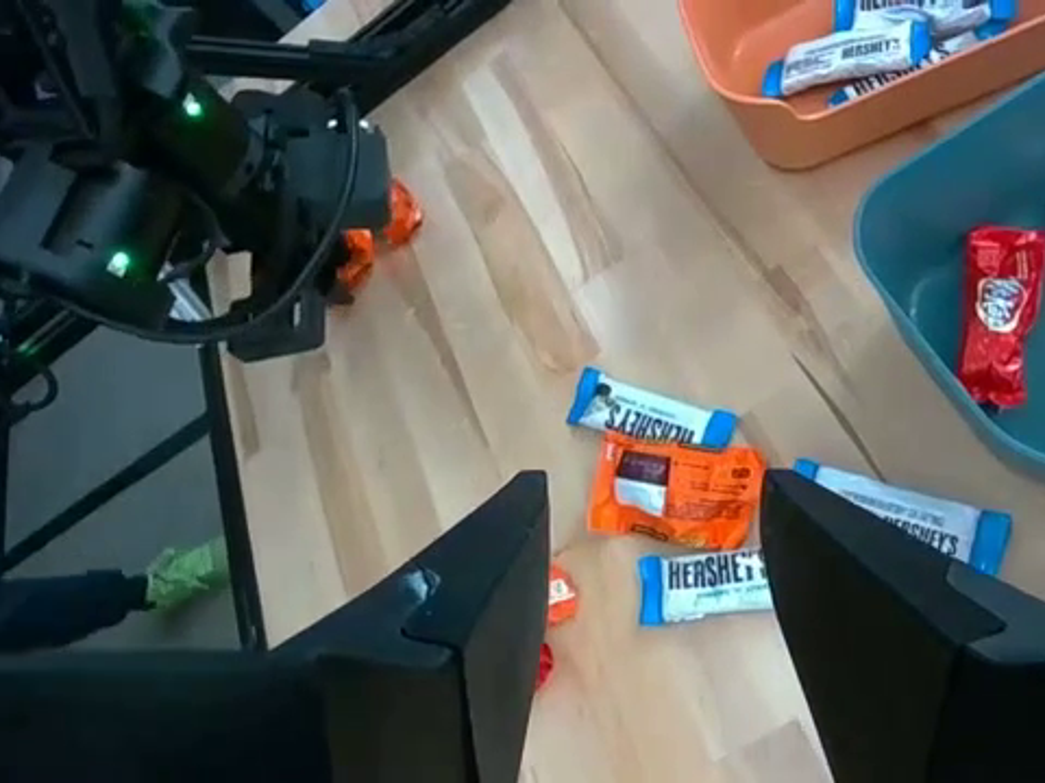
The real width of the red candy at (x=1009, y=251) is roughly 3cm.
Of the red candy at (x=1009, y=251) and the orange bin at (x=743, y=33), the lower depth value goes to the red candy.
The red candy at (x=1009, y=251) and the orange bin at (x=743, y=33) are 22cm apart.
